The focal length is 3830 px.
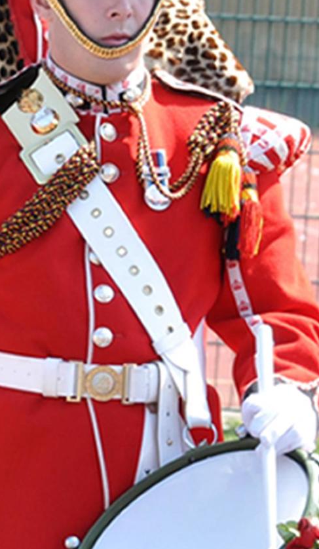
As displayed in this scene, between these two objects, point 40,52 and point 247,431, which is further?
point 40,52

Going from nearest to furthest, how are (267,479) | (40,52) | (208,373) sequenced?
(267,479), (40,52), (208,373)

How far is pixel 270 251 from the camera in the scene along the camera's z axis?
253 inches

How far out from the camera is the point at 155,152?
20.5ft

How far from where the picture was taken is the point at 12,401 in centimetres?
605

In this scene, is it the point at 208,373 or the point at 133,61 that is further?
the point at 208,373

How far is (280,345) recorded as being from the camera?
20.7 feet

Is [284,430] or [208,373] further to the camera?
[208,373]

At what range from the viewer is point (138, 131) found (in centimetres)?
624

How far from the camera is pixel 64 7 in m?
6.03

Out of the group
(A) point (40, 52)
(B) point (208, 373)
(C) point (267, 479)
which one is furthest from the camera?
(B) point (208, 373)

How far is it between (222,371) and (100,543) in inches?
468

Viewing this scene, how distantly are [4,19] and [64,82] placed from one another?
101 centimetres

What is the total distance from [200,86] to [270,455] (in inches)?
62.9

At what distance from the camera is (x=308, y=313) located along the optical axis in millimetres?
6473

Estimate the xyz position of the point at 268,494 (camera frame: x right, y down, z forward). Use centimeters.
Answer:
(16, 32, 559)

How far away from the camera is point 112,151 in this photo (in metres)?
6.17

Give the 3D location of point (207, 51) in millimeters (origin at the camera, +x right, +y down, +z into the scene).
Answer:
(92, -425, 7292)

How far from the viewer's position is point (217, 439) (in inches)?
245

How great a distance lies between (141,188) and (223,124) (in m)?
0.27

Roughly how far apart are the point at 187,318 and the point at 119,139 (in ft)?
1.02

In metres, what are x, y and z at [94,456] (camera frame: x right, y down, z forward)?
(-0.10, 0.29, 6.04)

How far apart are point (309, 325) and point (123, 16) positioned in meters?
0.73
